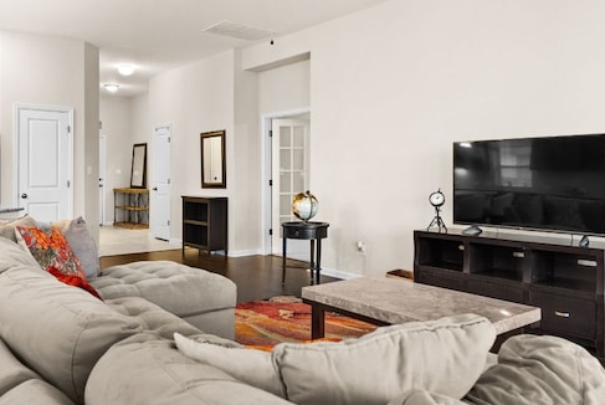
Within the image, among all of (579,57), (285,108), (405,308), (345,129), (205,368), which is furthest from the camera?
(285,108)

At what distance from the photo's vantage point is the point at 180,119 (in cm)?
843

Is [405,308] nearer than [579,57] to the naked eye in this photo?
Yes

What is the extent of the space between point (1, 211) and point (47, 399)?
159 inches

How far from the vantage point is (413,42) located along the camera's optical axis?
5.02m

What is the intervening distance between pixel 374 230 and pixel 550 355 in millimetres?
4457

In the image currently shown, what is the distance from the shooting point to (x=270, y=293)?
4.96 m

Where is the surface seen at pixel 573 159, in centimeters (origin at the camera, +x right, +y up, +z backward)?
(190, 30, -372)

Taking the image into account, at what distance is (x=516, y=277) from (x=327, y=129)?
9.16 ft

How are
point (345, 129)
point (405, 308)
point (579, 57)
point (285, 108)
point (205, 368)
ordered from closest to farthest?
point (205, 368) < point (405, 308) < point (579, 57) < point (345, 129) < point (285, 108)

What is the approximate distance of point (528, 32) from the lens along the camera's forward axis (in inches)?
164

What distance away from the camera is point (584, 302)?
350 centimetres

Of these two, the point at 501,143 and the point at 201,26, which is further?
the point at 201,26

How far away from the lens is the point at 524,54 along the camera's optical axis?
4.19m

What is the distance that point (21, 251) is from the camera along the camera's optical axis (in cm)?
194

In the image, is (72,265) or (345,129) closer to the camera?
(72,265)

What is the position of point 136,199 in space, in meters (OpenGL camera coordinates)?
(-3.75, 0.07, -11.53)

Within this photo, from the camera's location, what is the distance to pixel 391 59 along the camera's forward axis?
5208 millimetres

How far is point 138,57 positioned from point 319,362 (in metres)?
7.63

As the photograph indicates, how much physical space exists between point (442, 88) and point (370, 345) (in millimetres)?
4240

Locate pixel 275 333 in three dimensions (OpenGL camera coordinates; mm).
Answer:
(-196, -922, -3702)

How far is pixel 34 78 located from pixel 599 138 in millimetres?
6128

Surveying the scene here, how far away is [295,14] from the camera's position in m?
5.65
